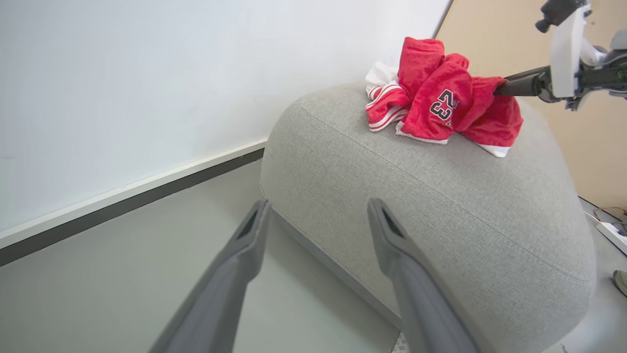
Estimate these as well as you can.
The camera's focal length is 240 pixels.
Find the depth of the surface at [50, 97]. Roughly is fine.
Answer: about 31 cm
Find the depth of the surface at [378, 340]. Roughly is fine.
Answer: about 44 cm
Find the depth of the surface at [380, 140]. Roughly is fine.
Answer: about 35 cm
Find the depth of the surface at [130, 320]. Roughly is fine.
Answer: about 36 cm
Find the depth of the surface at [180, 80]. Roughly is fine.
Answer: about 45 cm
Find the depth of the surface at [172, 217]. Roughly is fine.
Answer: about 52 cm
